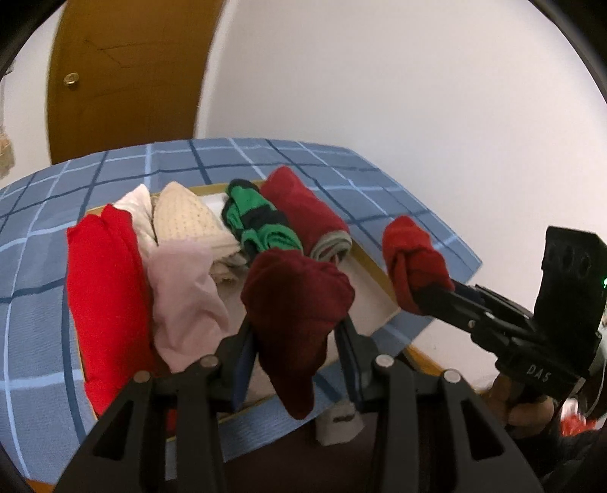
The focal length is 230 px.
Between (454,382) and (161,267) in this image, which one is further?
(161,267)

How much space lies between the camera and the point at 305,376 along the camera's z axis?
100 mm

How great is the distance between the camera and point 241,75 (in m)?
0.916

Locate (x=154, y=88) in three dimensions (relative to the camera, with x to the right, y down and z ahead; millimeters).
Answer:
(-787, -954, 833)

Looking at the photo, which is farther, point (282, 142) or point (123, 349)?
point (282, 142)

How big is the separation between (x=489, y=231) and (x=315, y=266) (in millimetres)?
744

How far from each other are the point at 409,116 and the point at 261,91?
714 millimetres

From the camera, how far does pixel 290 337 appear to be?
0.316 feet

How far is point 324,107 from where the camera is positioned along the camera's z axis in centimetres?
75.0

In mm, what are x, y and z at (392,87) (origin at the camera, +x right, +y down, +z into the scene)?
(303, -556, 547)

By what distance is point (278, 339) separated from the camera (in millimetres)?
97

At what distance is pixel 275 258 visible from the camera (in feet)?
0.330

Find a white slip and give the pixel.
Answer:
(338, 421)

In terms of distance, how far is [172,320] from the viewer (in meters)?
0.132

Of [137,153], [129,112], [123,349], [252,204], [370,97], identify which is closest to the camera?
[123,349]

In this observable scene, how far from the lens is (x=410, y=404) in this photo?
54 millimetres

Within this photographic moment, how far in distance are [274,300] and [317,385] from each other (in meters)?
0.128

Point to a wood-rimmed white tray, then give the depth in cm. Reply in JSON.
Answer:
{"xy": [373, 268], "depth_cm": 29.0}

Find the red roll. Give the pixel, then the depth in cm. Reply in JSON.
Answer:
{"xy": [410, 258], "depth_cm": 17.0}

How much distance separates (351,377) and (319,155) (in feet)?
2.181
